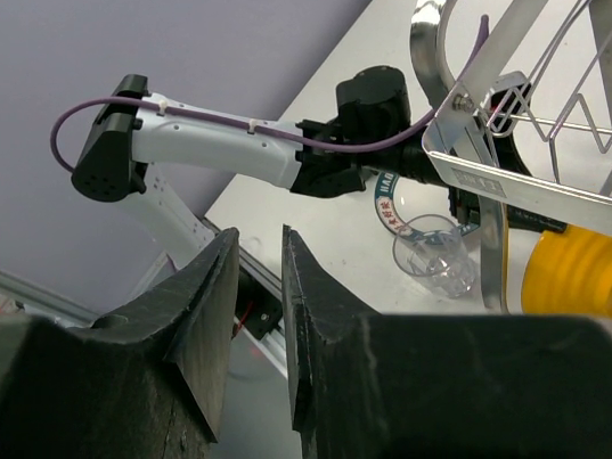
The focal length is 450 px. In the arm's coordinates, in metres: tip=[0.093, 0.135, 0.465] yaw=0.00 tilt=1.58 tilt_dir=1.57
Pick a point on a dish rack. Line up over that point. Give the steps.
Dish rack: at (472, 117)
Going straight down, the gripper lands at: (551, 454)
Gap right in the picture ≈ 0.068 m (as if seen from straight overhead; perspective puts the point's pixel left of the landing spot)
Gap up in the picture ≈ 0.131 m
Picture right, in the arm's axes = (cos(yaw), sin(yaw)) = (cos(0.00), sin(0.00)) = (1.000, 0.000)
Picture up, in the arm's axes = (-sin(yaw), cos(yaw)) = (0.000, 1.000)
Move = gap right * picture right + gap up * picture up = 0.068 * (1.000, 0.000) + 0.131 * (0.000, 1.000) = (0.068, 0.131) m
Target = tip + move = (0.093, 0.135) + (0.068, 0.131) = (0.161, 0.266) m
Distance to move = sqrt(0.068^2 + 0.131^2) = 0.148 m
Lined up to begin with (within 0.02 m)? 0.148 >= 0.02, so no
